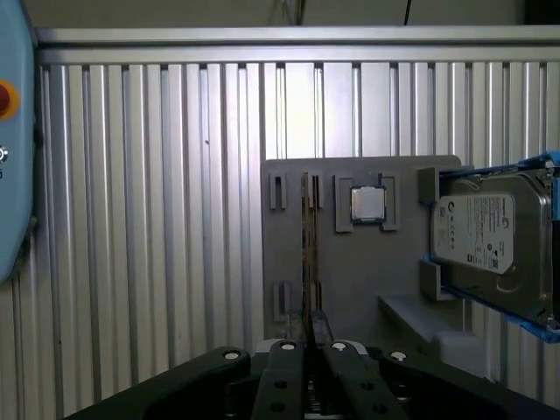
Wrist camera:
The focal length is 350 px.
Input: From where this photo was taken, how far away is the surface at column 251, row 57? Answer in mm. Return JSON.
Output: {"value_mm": 349}
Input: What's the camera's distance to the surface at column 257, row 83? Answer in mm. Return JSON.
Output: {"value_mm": 351}
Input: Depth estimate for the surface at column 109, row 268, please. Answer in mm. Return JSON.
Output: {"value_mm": 355}
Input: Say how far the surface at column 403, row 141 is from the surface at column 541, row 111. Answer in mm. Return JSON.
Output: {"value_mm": 151}
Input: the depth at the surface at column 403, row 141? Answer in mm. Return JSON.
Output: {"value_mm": 356}
